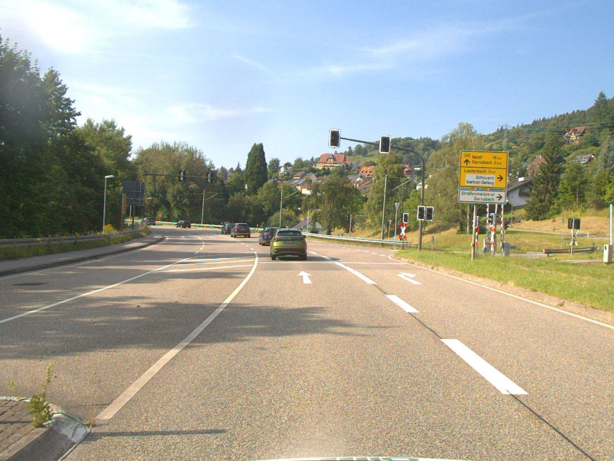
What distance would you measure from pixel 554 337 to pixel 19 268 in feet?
59.2

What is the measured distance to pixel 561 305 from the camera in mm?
12687

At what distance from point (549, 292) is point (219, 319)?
7.89m

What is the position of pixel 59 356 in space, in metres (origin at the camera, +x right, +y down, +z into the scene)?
(-2.88, 1.40, 7.39)

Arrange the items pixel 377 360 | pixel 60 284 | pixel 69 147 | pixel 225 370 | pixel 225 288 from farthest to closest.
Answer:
pixel 69 147, pixel 60 284, pixel 225 288, pixel 377 360, pixel 225 370

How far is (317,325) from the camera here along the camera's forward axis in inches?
380

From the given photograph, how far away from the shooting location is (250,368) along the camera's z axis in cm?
677

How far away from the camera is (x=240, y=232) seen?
71.3 meters

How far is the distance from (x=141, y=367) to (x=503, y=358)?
4176 millimetres

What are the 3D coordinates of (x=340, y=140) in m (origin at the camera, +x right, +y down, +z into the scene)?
(1.89, -4.85, 35.19)

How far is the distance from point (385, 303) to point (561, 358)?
5.46 metres

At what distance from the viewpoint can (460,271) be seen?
68.8 ft

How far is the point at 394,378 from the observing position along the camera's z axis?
632 cm

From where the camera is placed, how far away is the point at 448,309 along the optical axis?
39.0ft

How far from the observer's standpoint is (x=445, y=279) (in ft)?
62.2

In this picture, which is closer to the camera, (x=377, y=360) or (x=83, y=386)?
(x=83, y=386)

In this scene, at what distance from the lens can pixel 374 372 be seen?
258 inches

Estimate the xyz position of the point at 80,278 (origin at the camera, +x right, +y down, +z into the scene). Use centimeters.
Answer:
(-659, 133, 1840)

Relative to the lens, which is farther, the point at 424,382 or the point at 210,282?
the point at 210,282

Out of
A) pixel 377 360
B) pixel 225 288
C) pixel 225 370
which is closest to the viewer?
pixel 225 370

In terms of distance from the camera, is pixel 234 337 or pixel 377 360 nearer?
pixel 377 360

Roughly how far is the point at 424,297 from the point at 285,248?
15588 mm

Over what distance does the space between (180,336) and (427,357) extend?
345cm
